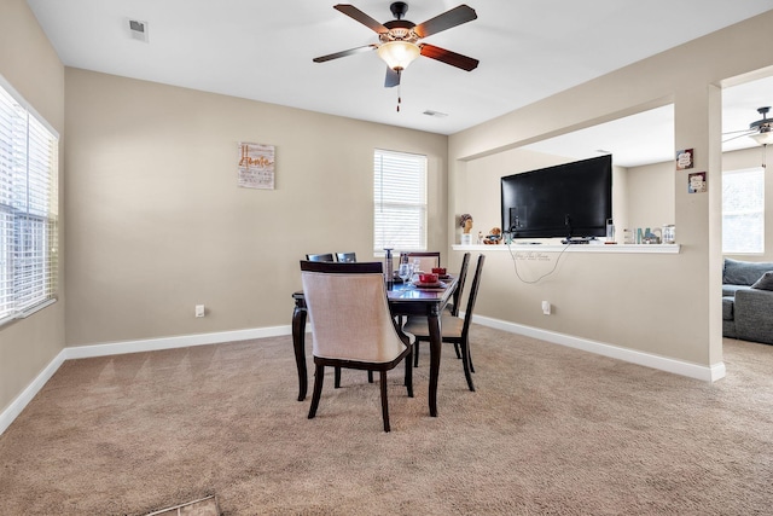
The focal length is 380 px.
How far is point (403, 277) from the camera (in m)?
2.977
